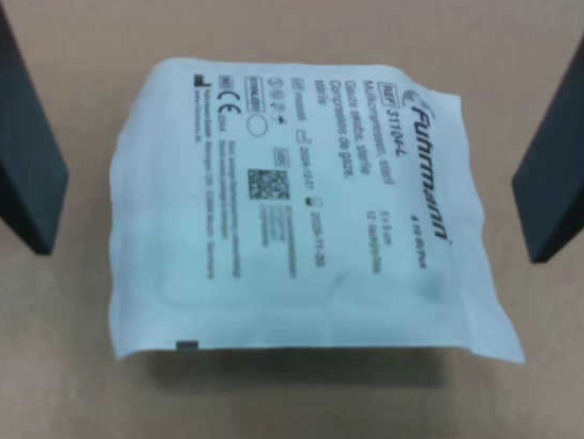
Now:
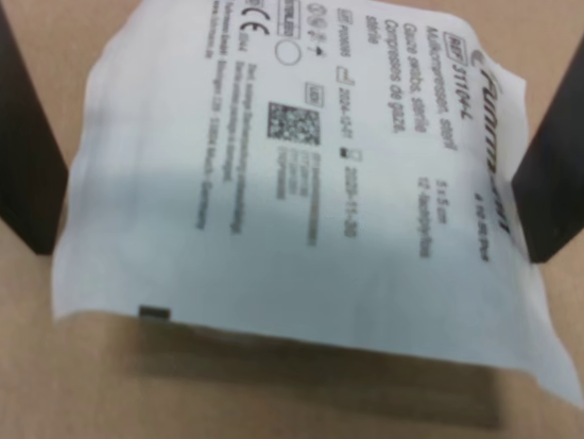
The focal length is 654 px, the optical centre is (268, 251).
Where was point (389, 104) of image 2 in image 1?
[339, 154]
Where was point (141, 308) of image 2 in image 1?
moved
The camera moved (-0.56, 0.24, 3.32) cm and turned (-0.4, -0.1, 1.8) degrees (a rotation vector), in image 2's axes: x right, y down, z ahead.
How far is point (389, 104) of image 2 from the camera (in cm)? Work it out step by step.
Match in image 1: (339, 154)
Lens distortion: small
With the camera's turn undone = (339, 154) rotated by (0.4, 0.1, -1.8) degrees = (337, 147)
Shift in x = 337 - 389 = -52 px
Pixels from centre = 337 - 268 = 69 px
Depth = (focal length * move right - pixels from centre * move ahead) / shift = (654 * (-0.56) - 69 * 3.32) / (-52) = (-366.24 - 229.08) / (-52) = -595.32 / (-52) = 11.4 cm
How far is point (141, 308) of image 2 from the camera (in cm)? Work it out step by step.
Match in image 1: it moved, so can't triangulate
Depth by eye: about 9.1 cm
